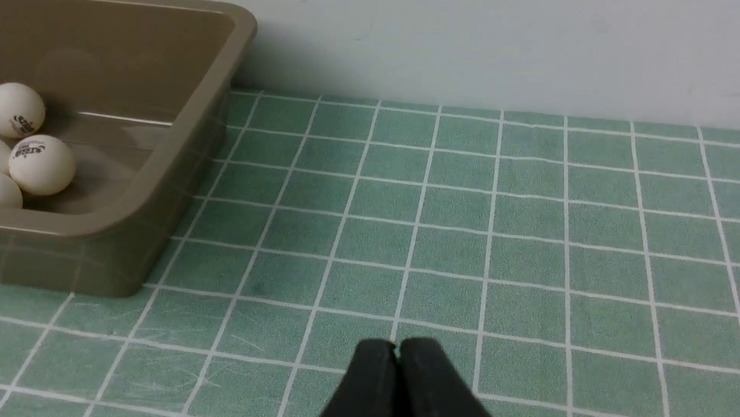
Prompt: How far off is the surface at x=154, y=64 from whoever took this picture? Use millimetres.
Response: About 504 millimeters.

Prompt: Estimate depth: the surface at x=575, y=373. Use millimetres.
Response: About 369 millimeters.

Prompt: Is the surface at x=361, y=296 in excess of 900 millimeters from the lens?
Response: No.

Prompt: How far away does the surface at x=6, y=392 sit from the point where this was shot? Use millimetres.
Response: About 364 millimeters.

